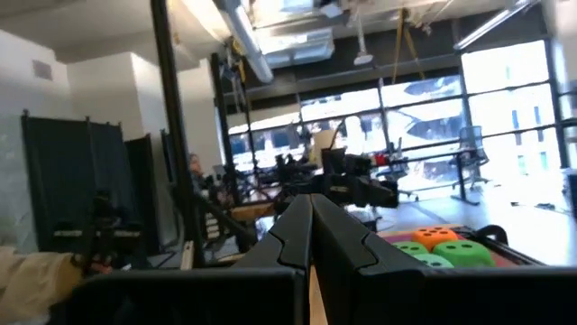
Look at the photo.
The dice @ (435, 236) and pixel (561, 246): which one is nearer to the camera?
[A] pixel (561, 246) [B] the dice @ (435, 236)
B
Guess how far pixel (129, 157) is from the lens.
[A] 13 ft [B] 7 ft
A
Tell me how far into the scene pixel (338, 92) sits, measured from the camera.
[A] 16 ft [B] 10 ft
A
Which is the far one, pixel (137, 200) or pixel (309, 188)?
[A] pixel (137, 200) [B] pixel (309, 188)
A
What distance is pixel (348, 37) from the camera at?
[A] 10 ft [B] 16 ft [C] 24 ft [D] 36 ft
B
Estimate the camera's range to pixel (50, 108).
[A] 12 ft [B] 44 ft [C] 23 ft [D] 85 ft
A
Between pixel (129, 157) and pixel (338, 92), how far is it?
[A] 11 ft [B] 7 ft
A
dist pixel (50, 108) to pixel (309, 188)?
[A] 3 ft [B] 14 ft [C] 6 ft
B
